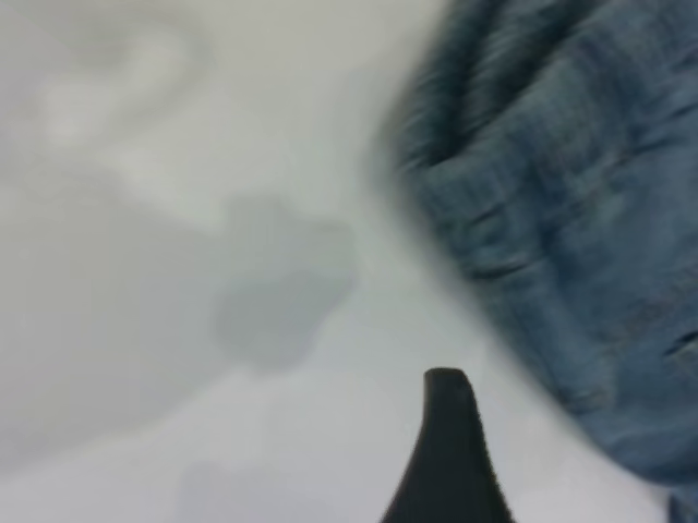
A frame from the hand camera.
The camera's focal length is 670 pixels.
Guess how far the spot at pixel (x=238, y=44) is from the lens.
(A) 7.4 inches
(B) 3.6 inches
(A) 7.4 inches
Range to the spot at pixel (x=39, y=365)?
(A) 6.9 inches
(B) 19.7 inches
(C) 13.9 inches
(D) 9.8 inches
(A) 6.9 inches
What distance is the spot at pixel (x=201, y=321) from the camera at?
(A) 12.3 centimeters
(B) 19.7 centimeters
(B) 19.7 centimeters
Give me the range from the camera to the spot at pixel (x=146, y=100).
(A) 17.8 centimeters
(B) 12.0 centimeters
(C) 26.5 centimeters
(A) 17.8 centimeters
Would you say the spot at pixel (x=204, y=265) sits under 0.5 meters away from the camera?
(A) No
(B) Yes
(B) Yes
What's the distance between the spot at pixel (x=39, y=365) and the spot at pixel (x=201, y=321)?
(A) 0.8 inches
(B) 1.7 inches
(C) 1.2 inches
(B) 1.7 inches
